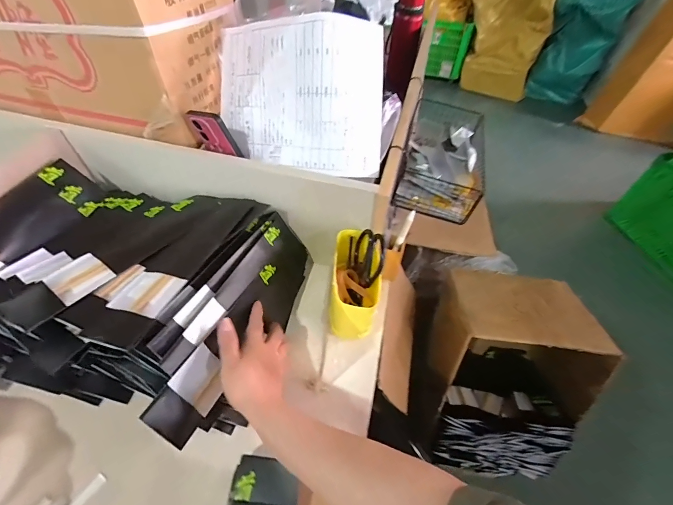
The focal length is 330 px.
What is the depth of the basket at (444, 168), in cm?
69.9
